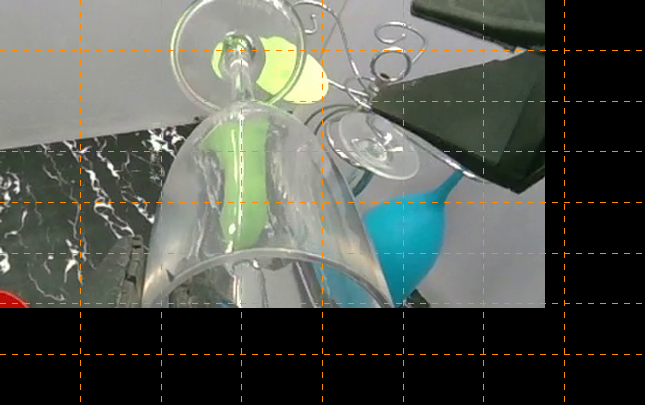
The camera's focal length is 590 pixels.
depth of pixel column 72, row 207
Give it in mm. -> 746 mm.
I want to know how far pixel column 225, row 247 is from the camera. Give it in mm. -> 124 mm.
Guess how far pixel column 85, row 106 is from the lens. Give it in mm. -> 817 mm.
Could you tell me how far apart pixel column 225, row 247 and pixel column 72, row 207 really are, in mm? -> 674 mm.
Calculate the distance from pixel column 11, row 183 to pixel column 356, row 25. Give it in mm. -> 571 mm.
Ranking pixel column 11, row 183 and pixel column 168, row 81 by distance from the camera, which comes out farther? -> Pixel column 168, row 81.
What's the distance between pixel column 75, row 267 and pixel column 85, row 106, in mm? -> 248 mm.
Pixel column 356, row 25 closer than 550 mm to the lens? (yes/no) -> No.
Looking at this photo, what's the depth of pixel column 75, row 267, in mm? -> 683 mm.
